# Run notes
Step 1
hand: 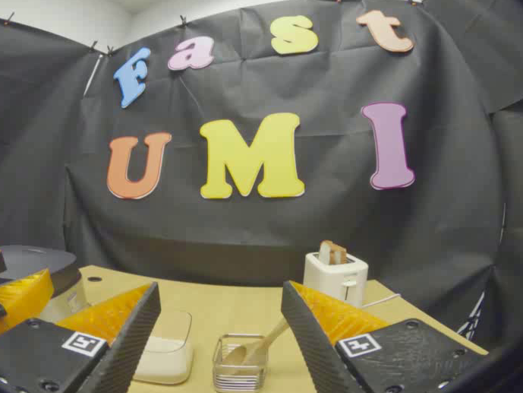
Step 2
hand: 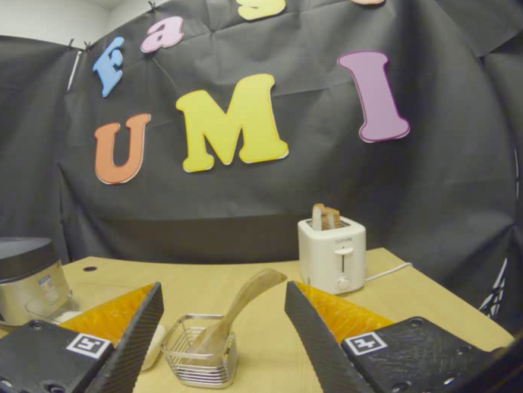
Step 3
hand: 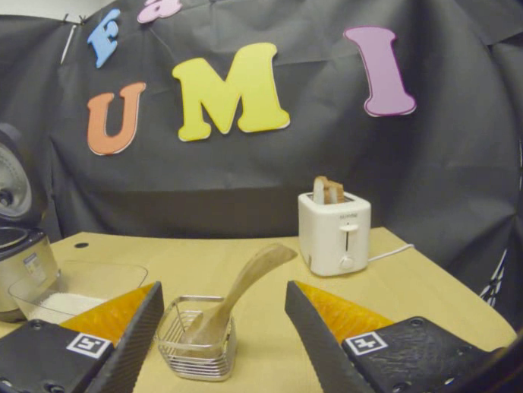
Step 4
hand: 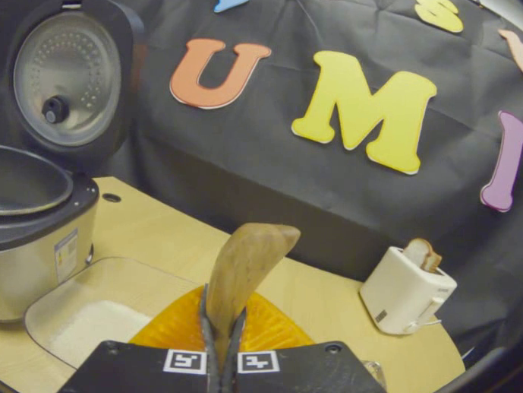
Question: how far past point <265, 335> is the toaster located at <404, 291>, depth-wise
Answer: 0.301 meters

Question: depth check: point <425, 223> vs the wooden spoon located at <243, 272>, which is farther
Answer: Point <425, 223>

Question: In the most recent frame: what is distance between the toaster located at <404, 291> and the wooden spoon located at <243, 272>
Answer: 0.445 meters

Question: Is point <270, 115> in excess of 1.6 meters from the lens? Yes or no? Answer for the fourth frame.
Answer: No

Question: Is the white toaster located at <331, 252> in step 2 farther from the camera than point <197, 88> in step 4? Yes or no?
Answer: No

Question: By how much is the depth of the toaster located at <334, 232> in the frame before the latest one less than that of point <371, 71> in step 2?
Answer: 0.164 meters

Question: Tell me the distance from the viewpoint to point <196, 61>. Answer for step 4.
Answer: 0.779 meters

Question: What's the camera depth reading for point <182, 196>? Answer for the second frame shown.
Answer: 0.808 meters

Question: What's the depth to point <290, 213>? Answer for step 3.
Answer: 0.717 meters

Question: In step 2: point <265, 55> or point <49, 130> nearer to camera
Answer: Point <265, 55>

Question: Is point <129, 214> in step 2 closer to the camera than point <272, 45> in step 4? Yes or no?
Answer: No

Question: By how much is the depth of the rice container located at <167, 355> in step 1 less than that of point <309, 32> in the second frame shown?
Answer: 0.372 meters

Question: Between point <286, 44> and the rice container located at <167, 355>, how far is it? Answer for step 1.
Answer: 1.138 meters

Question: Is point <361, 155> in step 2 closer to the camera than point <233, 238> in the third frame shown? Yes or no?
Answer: Yes

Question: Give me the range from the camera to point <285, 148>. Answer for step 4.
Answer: 0.673 meters

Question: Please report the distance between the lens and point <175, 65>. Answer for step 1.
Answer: 0.977 meters

